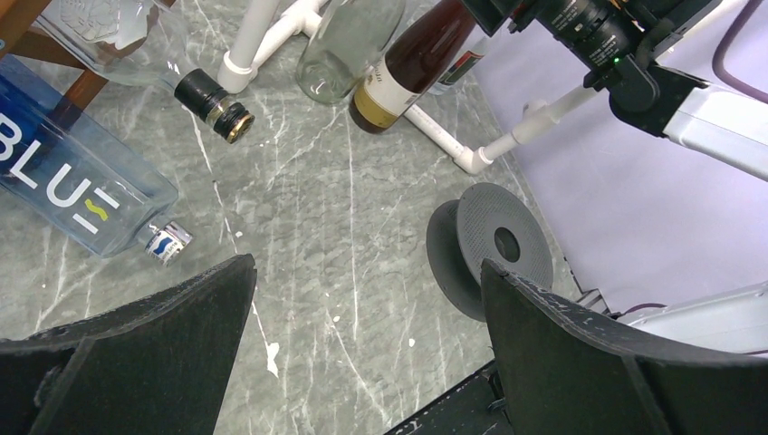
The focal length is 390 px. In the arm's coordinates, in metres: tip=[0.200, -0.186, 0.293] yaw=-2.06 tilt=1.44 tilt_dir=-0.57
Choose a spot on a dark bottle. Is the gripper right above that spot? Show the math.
Dark bottle: pixel (411, 65)
Spot straight below the gripper: (201, 368)
Error right in the image ~ 0.135 m
Error up in the image ~ 0.354 m
Image right, in the arm's axes = (cos(yaw), sin(yaw)) = (cos(-2.06), sin(-2.06)) = (-0.470, -0.883)
Image up, in the arm's axes = (-sin(yaw), cos(yaw)) = (0.883, -0.470)
Move = error right * image right + error up * image up = 0.135 * (-0.470, -0.883) + 0.354 * (0.883, -0.470) = (0.249, -0.286) m
New position = tip + move = (0.200, -0.186) + (0.249, -0.286) = (0.449, -0.472) m
Distance to move = sqrt(0.249**2 + (-0.286)**2) = 0.379 m
Lined up (within 0.02 m)? 0.379 >= 0.02, so no
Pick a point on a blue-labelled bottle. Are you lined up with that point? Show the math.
Blue-labelled bottle: pixel (78, 176)
Spot straight below the gripper: (201, 368)
Error right in the image ~ -0.127 m
Error up in the image ~ 0.099 m
Image right, in the arm's axes = (cos(yaw), sin(yaw)) = (cos(-2.06), sin(-2.06)) = (-0.470, -0.883)
Image up, in the arm's axes = (-sin(yaw), cos(yaw)) = (0.883, -0.470)
Move = error right * image right + error up * image up = -0.127 * (-0.470, -0.883) + 0.099 * (0.883, -0.470) = (0.147, 0.066) m
New position = tip + move = (0.200, -0.186) + (0.147, 0.066) = (0.347, -0.120) m
Distance to move = sqrt(0.147**2 + 0.066**2) = 0.161 m
Lined up (within 0.02 m)? 0.161 >= 0.02, so no
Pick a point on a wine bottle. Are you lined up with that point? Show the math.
Wine bottle: pixel (359, 24)
Spot straight below the gripper: (201, 368)
Error right in the image ~ 0.059 m
Error up in the image ~ 0.377 m
Image right, in the arm's axes = (cos(yaw), sin(yaw)) = (cos(-2.06), sin(-2.06)) = (-0.470, -0.883)
Image up, in the arm's axes = (-sin(yaw), cos(yaw)) = (0.883, -0.470)
Move = error right * image right + error up * image up = 0.059 * (-0.470, -0.883) + 0.377 * (0.883, -0.470) = (0.305, -0.229) m
New position = tip + move = (0.200, -0.186) + (0.305, -0.229) = (0.505, -0.415) m
Distance to move = sqrt(0.305**2 + (-0.229)**2) = 0.381 m
Lined up (within 0.02 m)? 0.381 >= 0.02, so no
